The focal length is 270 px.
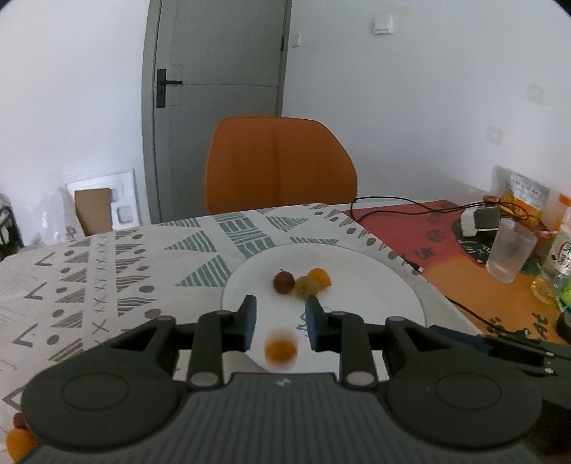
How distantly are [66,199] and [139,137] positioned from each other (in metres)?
0.574

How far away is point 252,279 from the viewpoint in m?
0.291

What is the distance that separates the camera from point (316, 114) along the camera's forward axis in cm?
133.6

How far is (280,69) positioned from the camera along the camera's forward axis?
148.8 centimetres

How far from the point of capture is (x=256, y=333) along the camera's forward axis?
0.780ft

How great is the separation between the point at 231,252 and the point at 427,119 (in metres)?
0.828

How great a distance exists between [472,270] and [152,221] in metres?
1.694

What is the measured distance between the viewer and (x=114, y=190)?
134.7 centimetres

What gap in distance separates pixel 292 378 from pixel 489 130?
34.74 inches

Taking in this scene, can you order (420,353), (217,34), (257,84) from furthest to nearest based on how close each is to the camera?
(257,84) → (217,34) → (420,353)

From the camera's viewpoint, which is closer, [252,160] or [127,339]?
[127,339]

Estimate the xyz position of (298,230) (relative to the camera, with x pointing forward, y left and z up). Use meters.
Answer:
(0.447, -0.025, 0.013)

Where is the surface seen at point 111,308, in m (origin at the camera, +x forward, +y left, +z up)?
(0.247, 0.195, -0.079)

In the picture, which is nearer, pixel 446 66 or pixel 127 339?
pixel 127 339

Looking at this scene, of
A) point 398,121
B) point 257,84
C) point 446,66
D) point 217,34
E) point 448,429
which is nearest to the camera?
point 448,429

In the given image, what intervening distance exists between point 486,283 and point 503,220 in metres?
0.122

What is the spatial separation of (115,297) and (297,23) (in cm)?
175.8

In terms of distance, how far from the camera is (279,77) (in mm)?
1517

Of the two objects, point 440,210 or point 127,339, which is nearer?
point 127,339

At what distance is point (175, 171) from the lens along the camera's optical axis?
4.954 ft

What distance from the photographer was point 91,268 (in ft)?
1.002

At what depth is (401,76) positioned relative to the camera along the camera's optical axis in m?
0.806

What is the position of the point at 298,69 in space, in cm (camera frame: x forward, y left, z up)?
(137.7, -9.2, 103.0)
